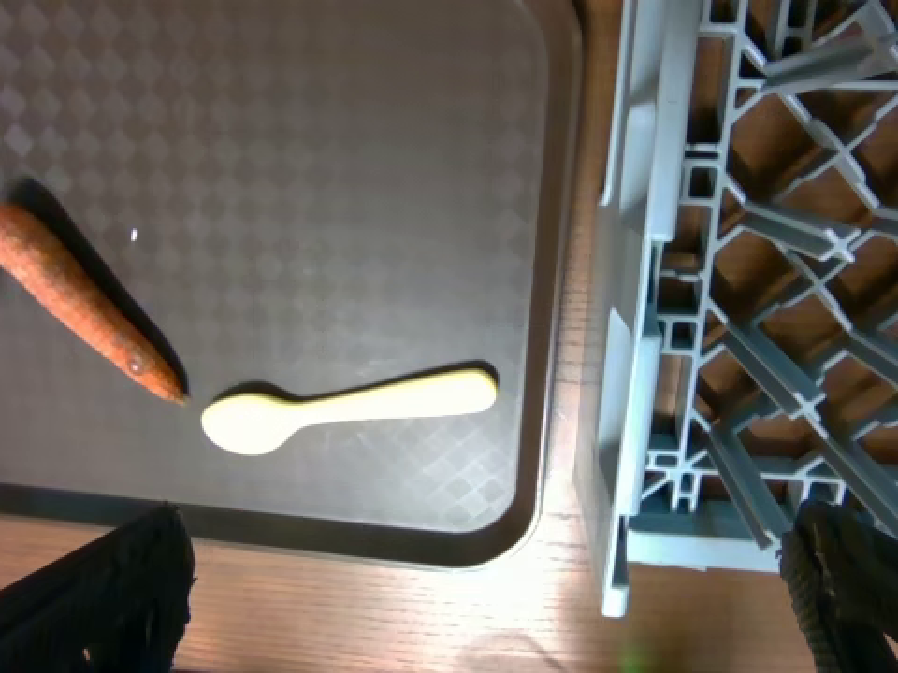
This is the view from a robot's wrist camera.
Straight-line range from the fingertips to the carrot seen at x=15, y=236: 296 millimetres.
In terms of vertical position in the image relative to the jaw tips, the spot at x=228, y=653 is further down.
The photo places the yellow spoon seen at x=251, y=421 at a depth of 319 millimetres.
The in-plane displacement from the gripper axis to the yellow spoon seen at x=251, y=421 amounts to 120 millimetres to the left and 104 millimetres down.
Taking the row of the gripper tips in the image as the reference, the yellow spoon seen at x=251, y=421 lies above it.
